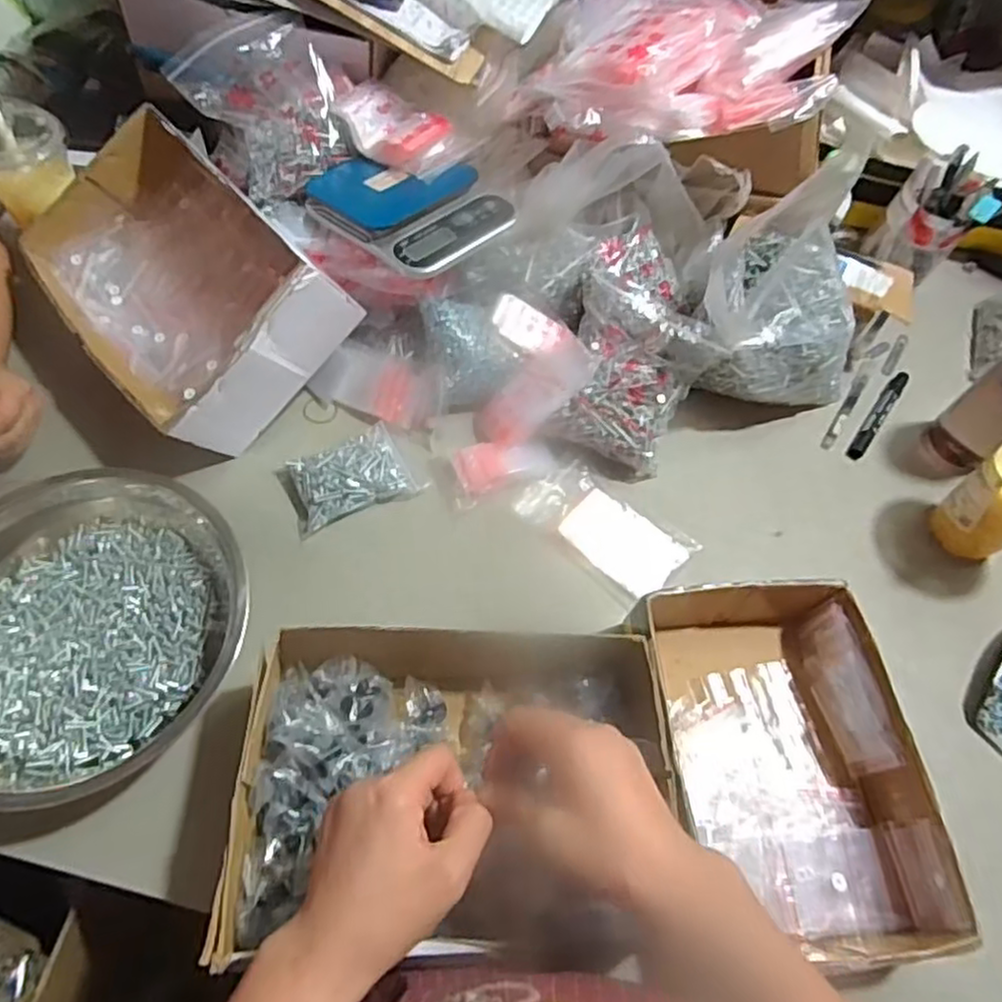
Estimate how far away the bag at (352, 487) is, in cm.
66.2
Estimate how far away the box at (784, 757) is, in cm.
53.7
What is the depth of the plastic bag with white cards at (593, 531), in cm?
66.5
